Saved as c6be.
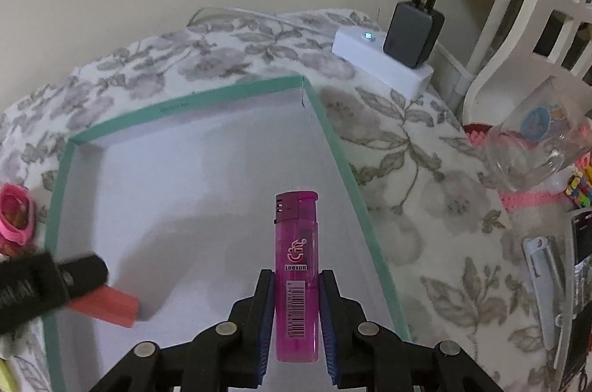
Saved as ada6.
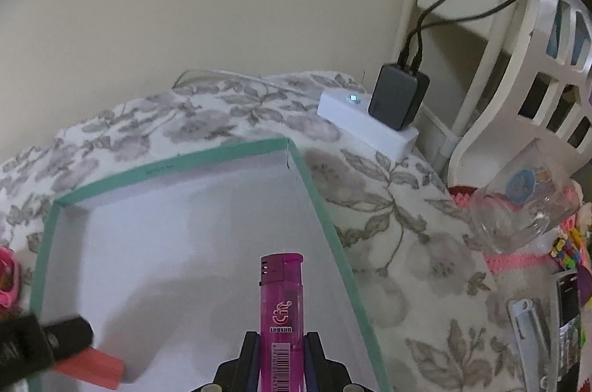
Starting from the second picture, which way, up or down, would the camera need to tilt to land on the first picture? down
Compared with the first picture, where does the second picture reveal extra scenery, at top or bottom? top
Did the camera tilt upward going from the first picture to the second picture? yes
